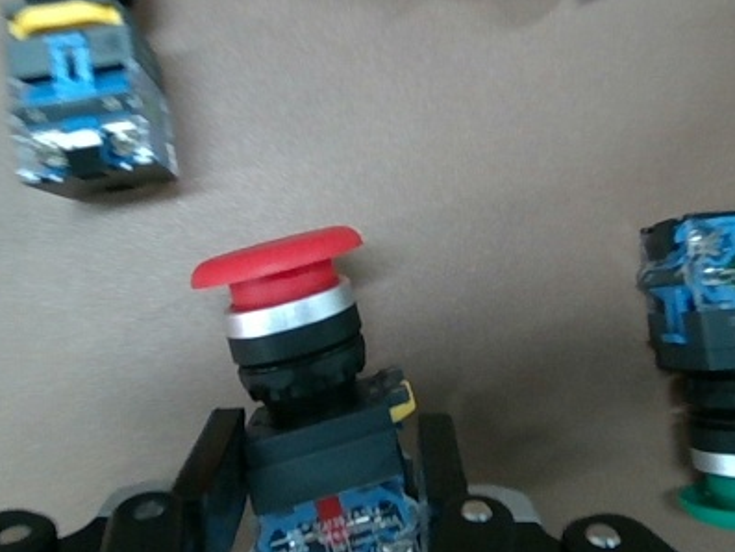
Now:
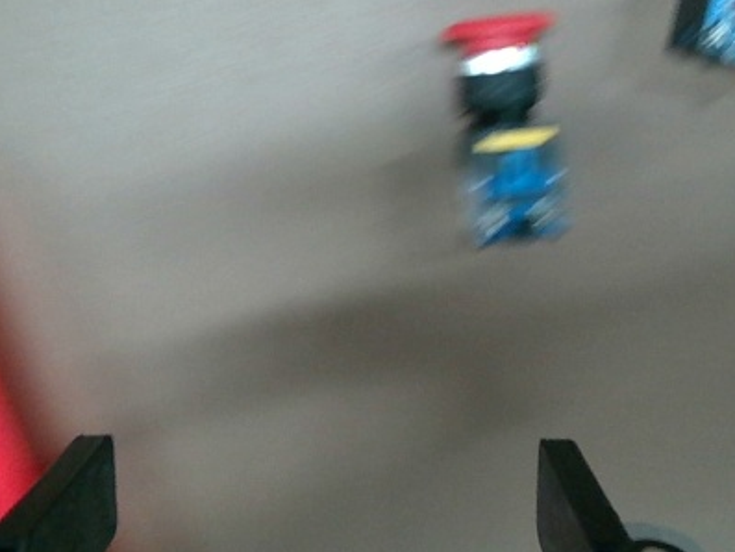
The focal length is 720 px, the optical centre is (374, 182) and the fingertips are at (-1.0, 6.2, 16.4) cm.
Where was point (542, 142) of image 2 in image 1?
[88, 23]
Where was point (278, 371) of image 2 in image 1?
out of view
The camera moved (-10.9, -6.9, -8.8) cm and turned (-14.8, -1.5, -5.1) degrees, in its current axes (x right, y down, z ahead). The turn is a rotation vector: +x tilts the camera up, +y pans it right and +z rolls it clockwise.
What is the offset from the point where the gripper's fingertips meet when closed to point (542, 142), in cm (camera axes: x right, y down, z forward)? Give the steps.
Match in image 1: (88, 23)
Lens distortion: small
Corrected for the turn = (88, 23) rotated by (14.8, 1.5, 5.1) degrees = (107, -213)
Disparity in x = 107 - 542 = -435 px
Pixels from centre = 107 - 374 = -267 px
Depth = (focal length · move right - pixels from centre · move ahead) / disparity = (720 · (-10.9) - (-267) · (-8.8)) / (-435) = (-7848 - 2349.6) / (-435) = -10197.6 / (-435) = 23.4 cm
Right of the camera = (x - centre x) · depth / focal length = (542 - 374) · 23.4 / 720 = 5.5 cm
Down from the camera = (y - centre y) · depth / focal length = (142 - 182) · 23.4 / 720 = -1.3 cm
Offset = (right, down, depth) - fingertips = (5.5, -1.3, 23.4) - (-1.0, 6.2, 16.4) = (6.5, -7.5, 7.0) cm
Between the fingers? no
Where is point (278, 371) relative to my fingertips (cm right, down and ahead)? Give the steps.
Match in image 1: out of view, so can't triangulate
Estimated depth ≈ 28.0 cm
Right of the camera = (x - centre x) · depth / focal length = (278 - 374) · 28.0 / 720 = -3.7 cm
Down from the camera = (y - centre y) · depth / focal length = (371 - 182) · 28.0 / 720 = 7.3 cm
Offset = (right, down, depth) - fingertips = (-3.7, 7.3, 28.0) - (-1.0, 6.2, 16.4) = (-2.7, 1.1, 11.6) cm
Between the fingers? no
